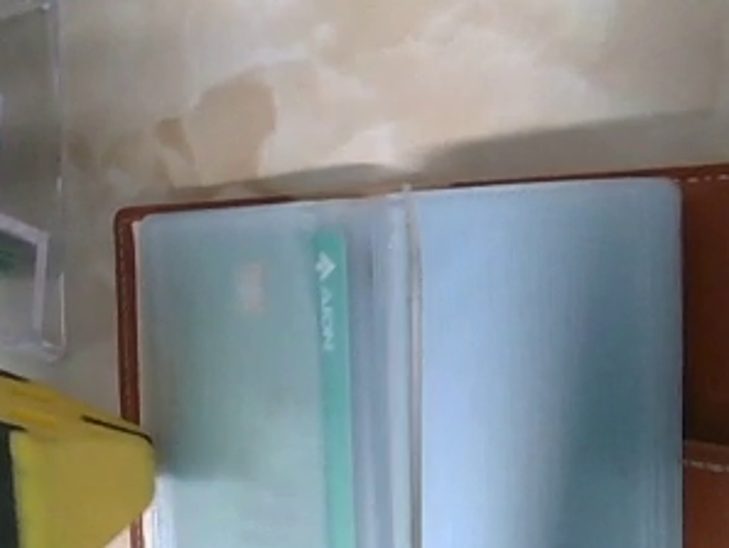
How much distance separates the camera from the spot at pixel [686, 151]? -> 151 millimetres
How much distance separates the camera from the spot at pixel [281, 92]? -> 209 millimetres
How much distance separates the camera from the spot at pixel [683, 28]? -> 152 millimetres
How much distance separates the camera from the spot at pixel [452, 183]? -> 180 millimetres
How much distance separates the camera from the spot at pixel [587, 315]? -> 142 millimetres
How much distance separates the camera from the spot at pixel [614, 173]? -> 157 millimetres
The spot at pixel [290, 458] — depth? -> 189 millimetres
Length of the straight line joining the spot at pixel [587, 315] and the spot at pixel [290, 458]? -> 74 millimetres
